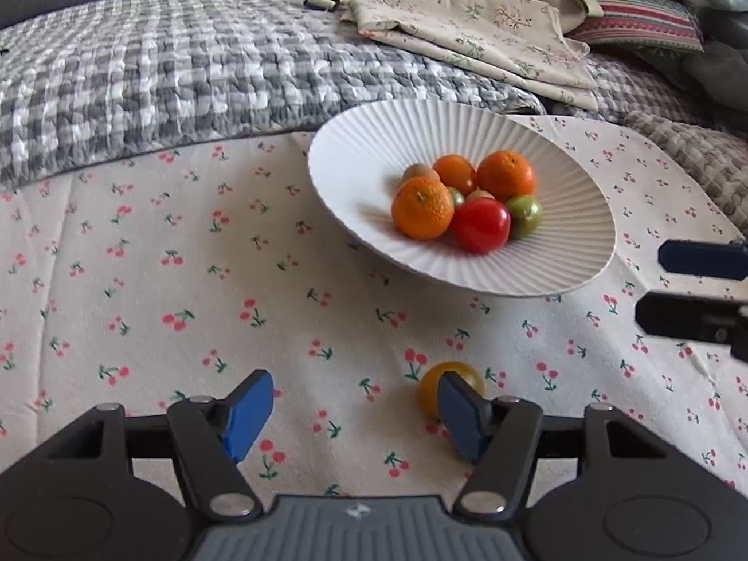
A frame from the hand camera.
Give me the width of the orange at (x=421, y=207), please. Report lengths in cm. Digits only.
Answer:
3.5
Tell me the distance from the camera to the orange at (x=421, y=207). Report lengths in cm. Digits only.
Answer:
23.5
Could you estimate how far the white ribbed plate is from the camera, in cm? Digits only.
Answer:
29.5
